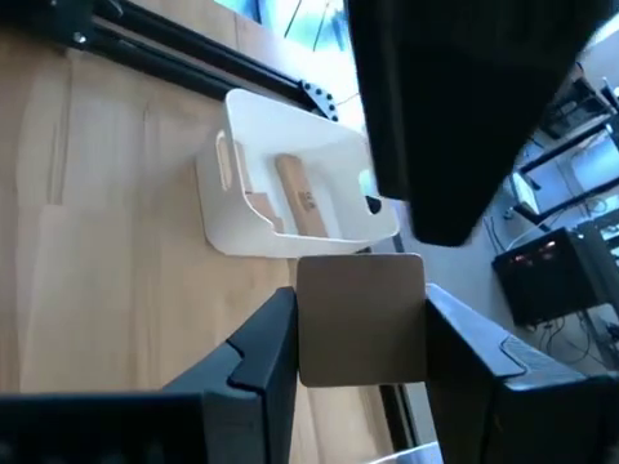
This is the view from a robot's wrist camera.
Find the distance between the pale wooden block at (361, 320) and the surface at (556, 215).
Answer: 4.23 m
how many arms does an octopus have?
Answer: Eight
Less than 0.2 m from the camera: is that where the pale wooden block at (361, 320) is? (Y/N)
Answer: Y
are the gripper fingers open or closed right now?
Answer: They're closed on a brown block.
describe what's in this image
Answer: A black gripper holds a brown block above a wooden tabletop, with a white bin containing wooden pieces behind it and lab equipment in the background.
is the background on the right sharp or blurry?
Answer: A bit blurry
